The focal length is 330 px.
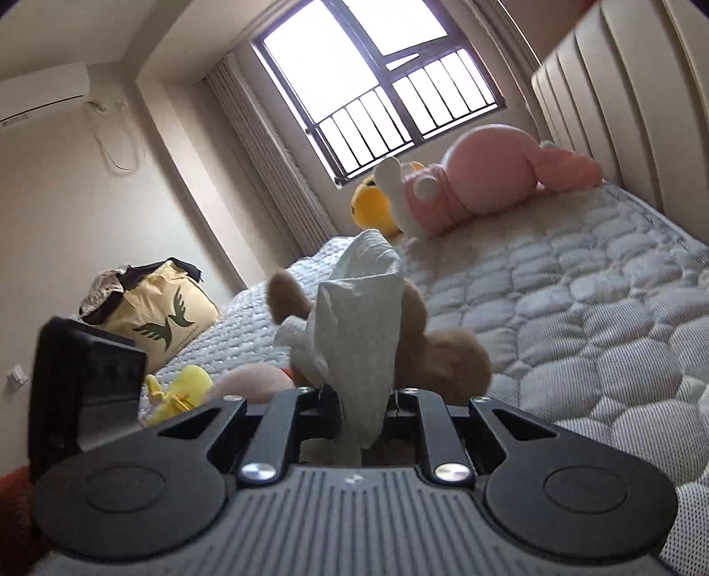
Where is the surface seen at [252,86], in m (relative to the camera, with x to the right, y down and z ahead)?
(-0.836, -1.745, 2.222)

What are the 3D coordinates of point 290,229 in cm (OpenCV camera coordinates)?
(-51.5, -55.1, 258.5)

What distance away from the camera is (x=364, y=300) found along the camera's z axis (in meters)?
0.103

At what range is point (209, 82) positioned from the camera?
7.328 feet

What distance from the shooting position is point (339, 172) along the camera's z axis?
7.887ft

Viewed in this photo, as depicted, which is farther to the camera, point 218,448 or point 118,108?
point 118,108

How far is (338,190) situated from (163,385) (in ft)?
6.290

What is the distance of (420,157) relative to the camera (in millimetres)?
2095

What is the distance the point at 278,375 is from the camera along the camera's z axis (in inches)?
11.82

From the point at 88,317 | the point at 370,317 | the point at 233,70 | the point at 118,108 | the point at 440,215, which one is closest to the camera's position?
the point at 370,317

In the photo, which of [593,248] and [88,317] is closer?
[593,248]

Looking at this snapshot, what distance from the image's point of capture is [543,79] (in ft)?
2.367

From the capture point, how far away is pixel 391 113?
206.1 centimetres

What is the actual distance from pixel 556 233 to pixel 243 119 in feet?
8.525

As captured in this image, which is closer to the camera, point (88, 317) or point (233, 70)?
point (88, 317)

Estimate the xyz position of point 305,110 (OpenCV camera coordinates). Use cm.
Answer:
(-38.5, -146.5, 227.5)

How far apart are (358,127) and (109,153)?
1.751 metres

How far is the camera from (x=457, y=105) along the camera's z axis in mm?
1864

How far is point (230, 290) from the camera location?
82.65 inches

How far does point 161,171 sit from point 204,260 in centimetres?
70.7

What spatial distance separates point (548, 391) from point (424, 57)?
2303 mm

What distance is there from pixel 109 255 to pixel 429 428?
6.407ft

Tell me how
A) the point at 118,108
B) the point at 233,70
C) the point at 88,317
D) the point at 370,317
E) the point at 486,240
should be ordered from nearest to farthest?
the point at 370,317 < the point at 486,240 < the point at 88,317 < the point at 118,108 < the point at 233,70
